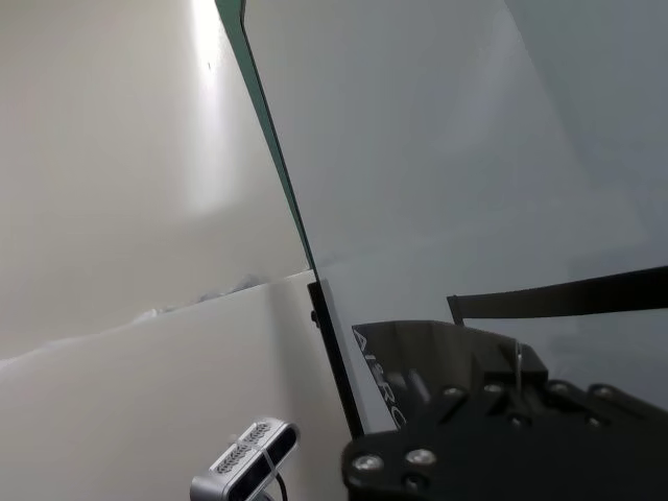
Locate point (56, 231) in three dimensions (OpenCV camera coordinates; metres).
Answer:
(-0.584, -0.057, 1.299)

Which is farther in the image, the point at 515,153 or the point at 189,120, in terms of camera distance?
the point at 189,120

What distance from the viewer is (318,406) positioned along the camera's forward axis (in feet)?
3.585

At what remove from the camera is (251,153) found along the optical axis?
139.8cm

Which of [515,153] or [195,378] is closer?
[515,153]

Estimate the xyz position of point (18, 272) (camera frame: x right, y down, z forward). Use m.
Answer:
(-0.647, 0.027, 1.268)

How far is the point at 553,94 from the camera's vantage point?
0.280m

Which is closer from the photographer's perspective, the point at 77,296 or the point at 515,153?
the point at 515,153

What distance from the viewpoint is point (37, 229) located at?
4.248 ft

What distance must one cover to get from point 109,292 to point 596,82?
3.893 ft

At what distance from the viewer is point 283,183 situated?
4.501 ft

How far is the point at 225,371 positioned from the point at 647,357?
2.918 feet

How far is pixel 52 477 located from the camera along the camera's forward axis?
999 mm

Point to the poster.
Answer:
(438, 157)

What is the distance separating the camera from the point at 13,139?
1333 mm

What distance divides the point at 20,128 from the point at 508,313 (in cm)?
127.5

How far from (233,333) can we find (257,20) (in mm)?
522

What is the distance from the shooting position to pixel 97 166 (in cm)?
134.3

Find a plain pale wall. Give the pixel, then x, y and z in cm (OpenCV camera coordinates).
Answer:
(105, 157), at (-50.4, -21.7, 135.1)
